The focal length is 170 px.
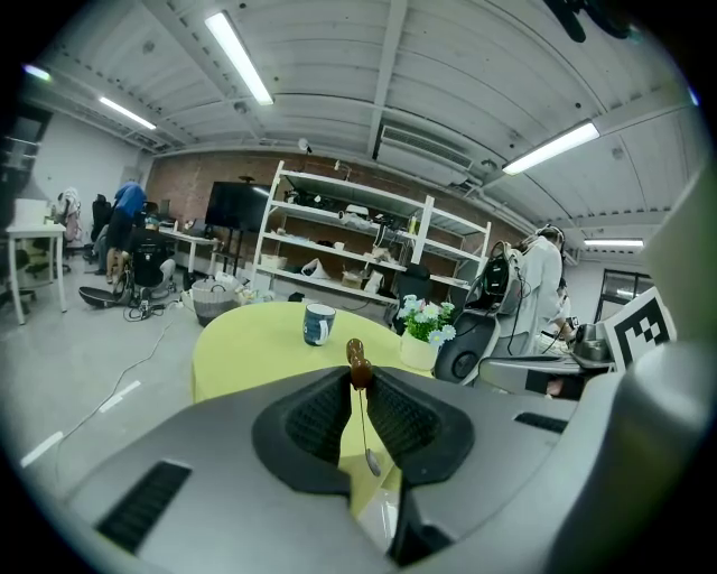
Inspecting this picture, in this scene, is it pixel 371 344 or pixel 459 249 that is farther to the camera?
pixel 459 249

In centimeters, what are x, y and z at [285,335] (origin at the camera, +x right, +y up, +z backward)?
(-20.6, -14.6, -44.8)

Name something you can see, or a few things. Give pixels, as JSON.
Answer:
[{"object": "brown knobbed handle", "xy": [359, 358]}]

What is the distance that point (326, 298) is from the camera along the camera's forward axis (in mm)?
2950

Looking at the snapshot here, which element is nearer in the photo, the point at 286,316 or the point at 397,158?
the point at 286,316

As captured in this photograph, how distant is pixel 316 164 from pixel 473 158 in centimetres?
277.0

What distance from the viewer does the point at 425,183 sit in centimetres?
276.3

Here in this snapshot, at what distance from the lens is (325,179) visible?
207.5cm

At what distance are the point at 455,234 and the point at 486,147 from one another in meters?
1.63

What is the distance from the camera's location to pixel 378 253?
230.8cm

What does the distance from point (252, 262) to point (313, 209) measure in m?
1.73

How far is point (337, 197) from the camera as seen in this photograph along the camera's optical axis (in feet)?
8.94

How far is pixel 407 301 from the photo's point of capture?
1.527 ft

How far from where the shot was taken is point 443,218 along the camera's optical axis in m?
2.34

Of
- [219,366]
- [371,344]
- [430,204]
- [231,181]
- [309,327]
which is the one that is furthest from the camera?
[231,181]

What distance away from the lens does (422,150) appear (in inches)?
79.46

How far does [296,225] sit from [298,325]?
2.71 m

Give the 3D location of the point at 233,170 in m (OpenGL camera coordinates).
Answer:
(-2.558, 2.334, -2.642)
